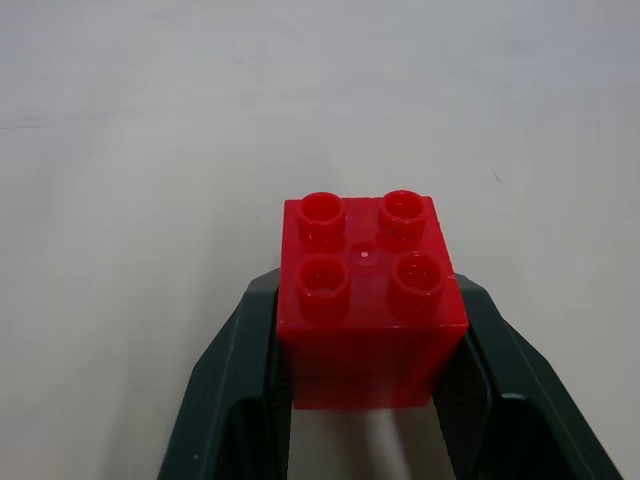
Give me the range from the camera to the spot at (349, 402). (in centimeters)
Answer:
8.2 centimeters
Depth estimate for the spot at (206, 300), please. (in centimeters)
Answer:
11.6 centimeters
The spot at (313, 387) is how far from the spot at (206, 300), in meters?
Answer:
0.052 meters
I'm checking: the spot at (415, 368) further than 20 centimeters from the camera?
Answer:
nope
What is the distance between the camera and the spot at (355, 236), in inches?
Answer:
3.0 inches
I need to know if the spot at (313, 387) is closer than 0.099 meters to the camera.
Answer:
yep
